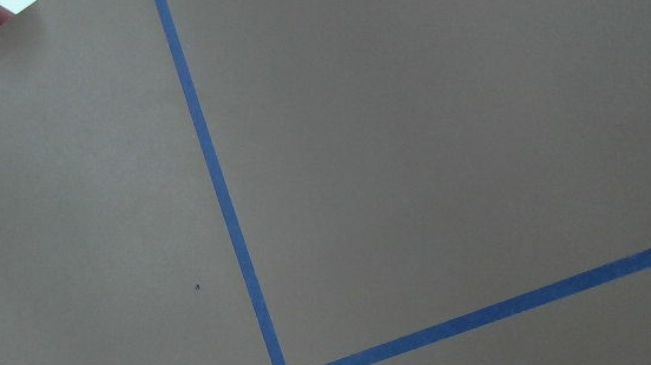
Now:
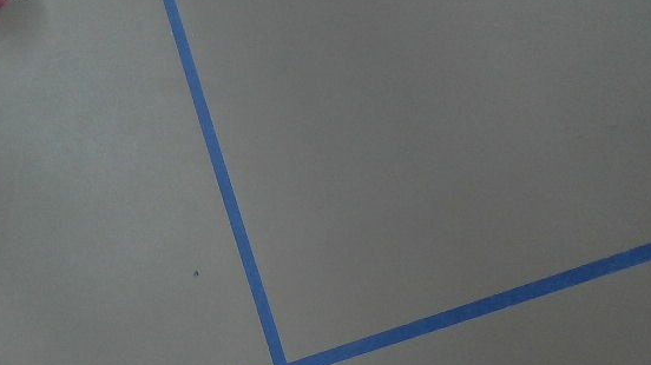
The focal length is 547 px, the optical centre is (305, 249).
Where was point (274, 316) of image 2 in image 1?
[275, 328]
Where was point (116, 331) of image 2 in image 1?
[120, 345]
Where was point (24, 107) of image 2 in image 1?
[25, 124]
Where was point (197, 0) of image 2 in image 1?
[191, 11]
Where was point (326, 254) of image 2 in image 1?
[326, 265]
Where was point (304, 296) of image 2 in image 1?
[305, 307]
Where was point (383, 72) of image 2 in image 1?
[380, 77]
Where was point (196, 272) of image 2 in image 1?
[197, 286]
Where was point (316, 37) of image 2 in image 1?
[311, 44]
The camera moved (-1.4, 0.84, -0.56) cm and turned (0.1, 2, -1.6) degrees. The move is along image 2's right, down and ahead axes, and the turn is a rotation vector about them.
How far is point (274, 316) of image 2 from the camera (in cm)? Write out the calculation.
In image 1: (275, 328)
Lens distortion: small
With the camera's turn undone = (275, 328) rotated by (-0.1, -2, 1.6) degrees = (254, 328)
Shift in x = 254 − 274 = -20 px
Pixels from centre = 254 − 305 = -51 px
Depth = (focal length × move right − pixels from centre × move ahead) / shift = (547 × (-1.4) − (-51) × (-0.56)) / (-20) = (-765.8 − 28.56) / (-20) = -794.36 / (-20) = 39.7 cm
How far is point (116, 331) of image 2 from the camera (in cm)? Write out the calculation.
In image 1: (120, 345)
Lens distortion: small
With the camera's turn undone = (120, 345) rotated by (-0.1, -2, 1.6) degrees = (96, 342)
Shift in x = 96 − 116 = -20 px
Pixels from centre = 96 − 305 = -209 px
Depth = (focal length × move right − pixels from centre × move ahead) / shift = (547 × (-1.4) − (-209) × (-0.56)) / (-20) = (-765.8 − 117.04) / (-20) = -882.84 / (-20) = 44.1 cm
